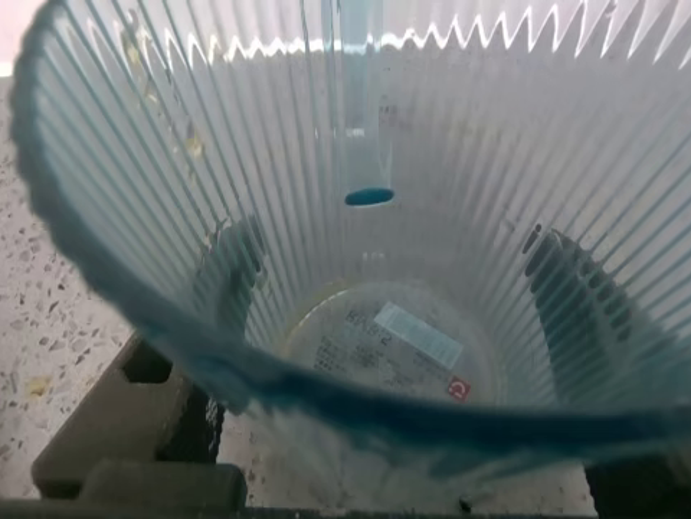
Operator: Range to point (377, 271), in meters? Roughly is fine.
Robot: 0.16 meters.
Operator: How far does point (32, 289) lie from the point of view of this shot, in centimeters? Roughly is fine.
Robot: 16 centimeters.
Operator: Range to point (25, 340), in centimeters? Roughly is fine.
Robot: 16 centimeters.
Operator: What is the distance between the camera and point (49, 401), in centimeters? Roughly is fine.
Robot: 15 centimeters.
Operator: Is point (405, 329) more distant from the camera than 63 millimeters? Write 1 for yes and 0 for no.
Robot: 1
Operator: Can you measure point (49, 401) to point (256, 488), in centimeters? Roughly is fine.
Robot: 7 centimeters.
